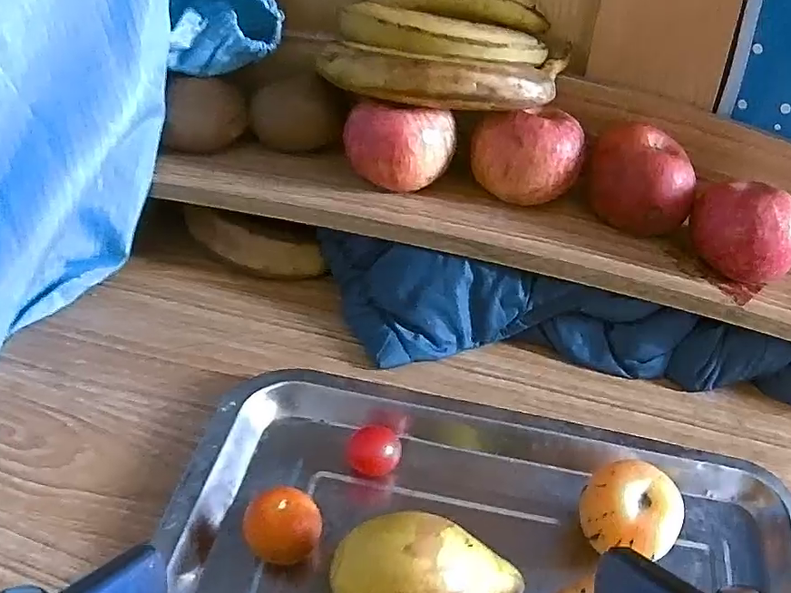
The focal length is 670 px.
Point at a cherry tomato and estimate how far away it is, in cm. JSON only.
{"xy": [373, 451], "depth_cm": 30.5}
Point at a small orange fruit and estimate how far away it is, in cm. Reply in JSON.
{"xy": [282, 523], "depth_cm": 26.5}
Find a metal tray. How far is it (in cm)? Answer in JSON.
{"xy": [230, 451], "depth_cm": 30.5}
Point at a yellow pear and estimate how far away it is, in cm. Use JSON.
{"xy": [421, 578], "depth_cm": 22.4}
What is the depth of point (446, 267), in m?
0.366
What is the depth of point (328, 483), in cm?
31.1
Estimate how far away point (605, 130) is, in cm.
36.2
